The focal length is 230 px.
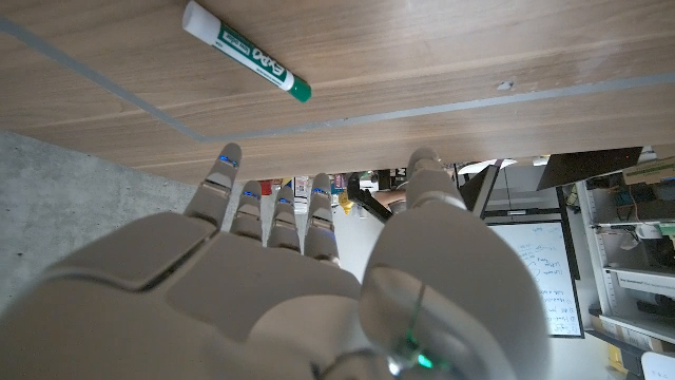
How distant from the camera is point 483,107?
0.307 m

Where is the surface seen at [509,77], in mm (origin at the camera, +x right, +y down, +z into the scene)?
(189, -116, 250)

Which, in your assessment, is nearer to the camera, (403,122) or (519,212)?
(403,122)

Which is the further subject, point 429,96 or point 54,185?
point 54,185

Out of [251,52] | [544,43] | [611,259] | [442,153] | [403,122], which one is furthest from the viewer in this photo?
[611,259]

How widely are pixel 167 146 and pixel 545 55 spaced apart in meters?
0.501

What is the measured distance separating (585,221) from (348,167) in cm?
227.4

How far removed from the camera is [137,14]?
16.6 cm

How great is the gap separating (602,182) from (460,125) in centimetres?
220.0

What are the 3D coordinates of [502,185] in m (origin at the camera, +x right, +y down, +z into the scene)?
(1.449, -0.080, 2.000)

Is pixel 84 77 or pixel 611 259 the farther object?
pixel 611 259

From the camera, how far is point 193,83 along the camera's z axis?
238 mm

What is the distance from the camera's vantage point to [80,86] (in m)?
0.234

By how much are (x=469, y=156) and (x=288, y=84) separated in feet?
1.421

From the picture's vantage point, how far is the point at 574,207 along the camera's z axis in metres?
1.837

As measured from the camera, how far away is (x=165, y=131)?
13.06 inches

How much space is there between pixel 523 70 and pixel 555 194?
2230 mm

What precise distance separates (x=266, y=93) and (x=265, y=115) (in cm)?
4.6

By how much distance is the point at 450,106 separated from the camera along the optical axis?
30.1 centimetres

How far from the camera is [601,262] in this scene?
66.81 inches

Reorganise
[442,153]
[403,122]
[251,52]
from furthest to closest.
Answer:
[442,153] > [403,122] > [251,52]

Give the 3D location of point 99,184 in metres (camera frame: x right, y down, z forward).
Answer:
(-0.424, -0.019, 0.425)

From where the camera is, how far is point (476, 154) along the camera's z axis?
48.6cm
